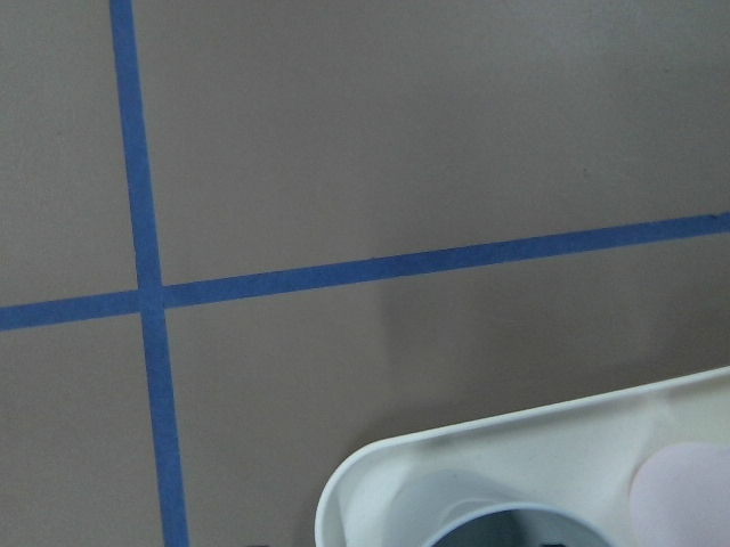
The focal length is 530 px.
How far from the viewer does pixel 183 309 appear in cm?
22.7

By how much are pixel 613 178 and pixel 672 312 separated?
0.226 feet

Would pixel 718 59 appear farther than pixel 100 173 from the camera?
Yes

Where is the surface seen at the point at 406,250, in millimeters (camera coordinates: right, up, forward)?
(19, 12, 240)

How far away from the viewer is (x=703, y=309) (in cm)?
24.9

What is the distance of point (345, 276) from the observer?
9.24 inches

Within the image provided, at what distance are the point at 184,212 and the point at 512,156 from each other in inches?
6.00

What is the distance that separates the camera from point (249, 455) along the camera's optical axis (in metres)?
0.222

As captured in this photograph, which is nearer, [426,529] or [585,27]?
[426,529]

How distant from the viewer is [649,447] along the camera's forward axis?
0.236 metres

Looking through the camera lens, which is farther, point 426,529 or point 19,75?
point 19,75

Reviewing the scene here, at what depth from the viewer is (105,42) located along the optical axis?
23.8 cm

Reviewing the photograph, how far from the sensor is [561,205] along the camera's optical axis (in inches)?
9.81

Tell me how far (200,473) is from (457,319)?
0.127m

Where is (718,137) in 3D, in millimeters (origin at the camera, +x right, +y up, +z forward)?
(174, 69, 261)

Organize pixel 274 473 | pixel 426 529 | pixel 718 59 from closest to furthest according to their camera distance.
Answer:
1. pixel 426 529
2. pixel 274 473
3. pixel 718 59

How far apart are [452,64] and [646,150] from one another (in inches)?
4.05

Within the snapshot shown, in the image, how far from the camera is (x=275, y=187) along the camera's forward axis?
23.7 centimetres

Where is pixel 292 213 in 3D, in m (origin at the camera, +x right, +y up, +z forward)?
(-0.033, 0.028, 0.237)

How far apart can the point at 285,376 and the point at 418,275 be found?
0.240ft

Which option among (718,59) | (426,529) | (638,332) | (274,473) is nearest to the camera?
(426,529)

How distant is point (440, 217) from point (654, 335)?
0.113 m

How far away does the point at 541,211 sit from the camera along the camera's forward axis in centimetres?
24.8
